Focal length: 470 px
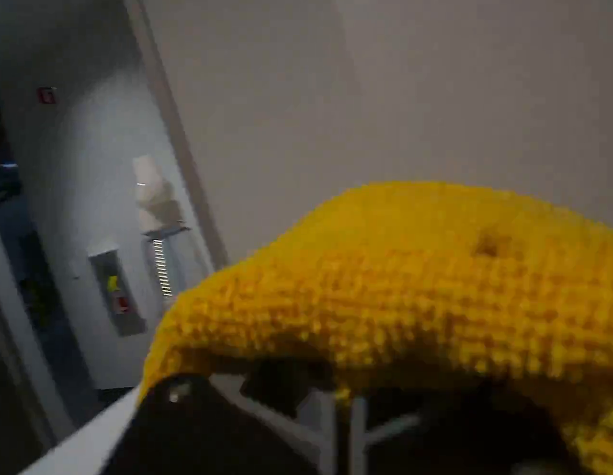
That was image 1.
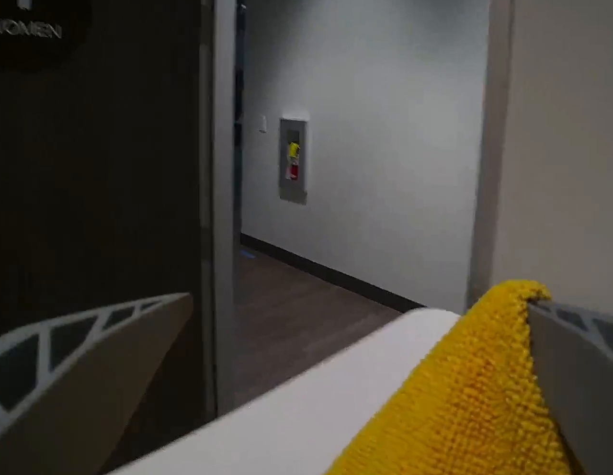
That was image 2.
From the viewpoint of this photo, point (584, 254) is 59.9 cm away.
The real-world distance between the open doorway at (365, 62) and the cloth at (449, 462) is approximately 299.9 cm.
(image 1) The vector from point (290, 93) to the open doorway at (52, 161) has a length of 334.9 cm.
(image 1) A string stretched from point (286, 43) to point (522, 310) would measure 69.2 cm.
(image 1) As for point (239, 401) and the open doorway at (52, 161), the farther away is the open doorway at (52, 161).
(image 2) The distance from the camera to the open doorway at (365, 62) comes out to 284.9 cm.
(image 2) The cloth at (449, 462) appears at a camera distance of 10.2 cm.
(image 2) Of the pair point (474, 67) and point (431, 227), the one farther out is point (431, 227).
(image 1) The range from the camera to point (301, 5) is 65.2 cm.
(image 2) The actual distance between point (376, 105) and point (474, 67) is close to 71.2 cm.
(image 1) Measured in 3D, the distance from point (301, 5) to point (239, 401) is 68.0 cm.
